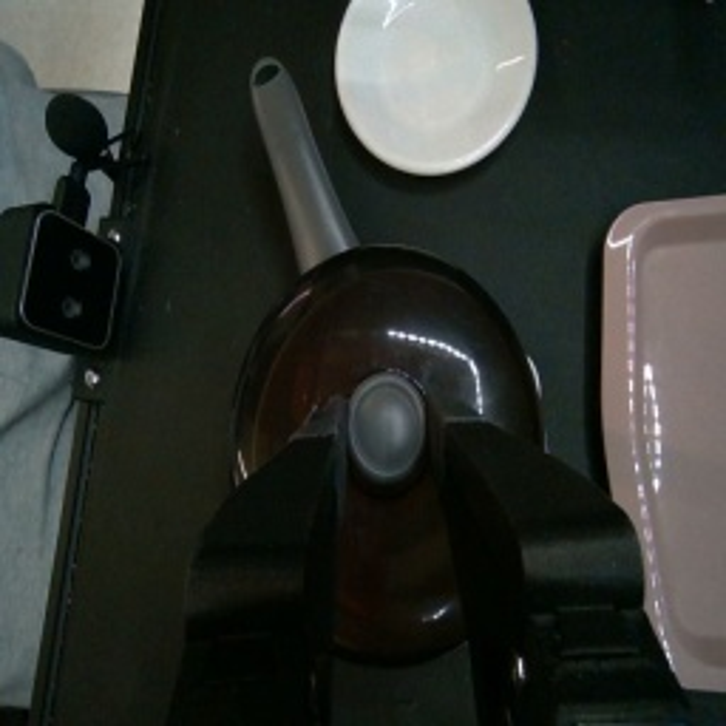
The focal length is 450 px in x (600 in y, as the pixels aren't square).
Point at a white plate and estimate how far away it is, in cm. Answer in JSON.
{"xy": [426, 86], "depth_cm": 23.7}
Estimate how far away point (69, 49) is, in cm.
116.5
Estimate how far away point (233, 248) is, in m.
0.245
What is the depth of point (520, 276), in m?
0.219
